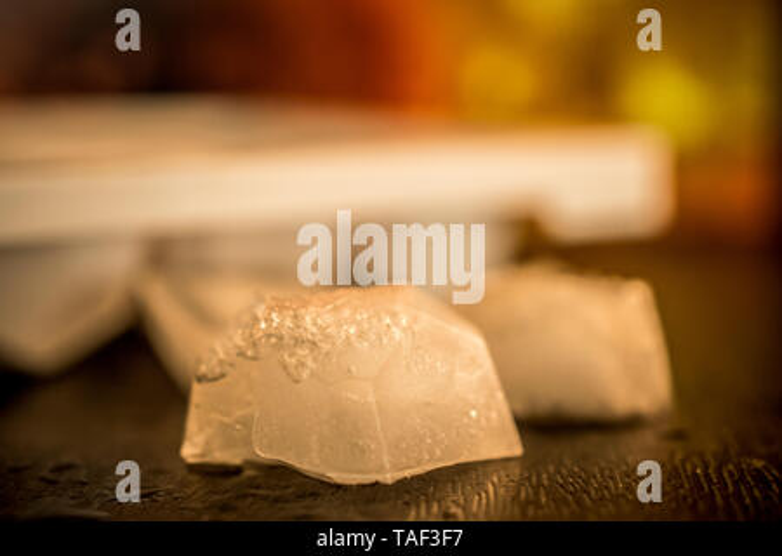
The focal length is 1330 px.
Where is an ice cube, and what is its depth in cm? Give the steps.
Location: (351, 388)
Edges: (192, 388), (501, 391)
Apparent size = √((501 − 192)² + (391 − 388)²) = 309 px
Actual size ≈ 3.5 cm
Distance = focal length × actual size / apparent size = 1330 × 3.5 / 309 = 15.1 cm
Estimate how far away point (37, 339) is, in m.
0.207
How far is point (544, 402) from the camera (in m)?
0.172
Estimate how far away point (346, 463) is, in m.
0.149
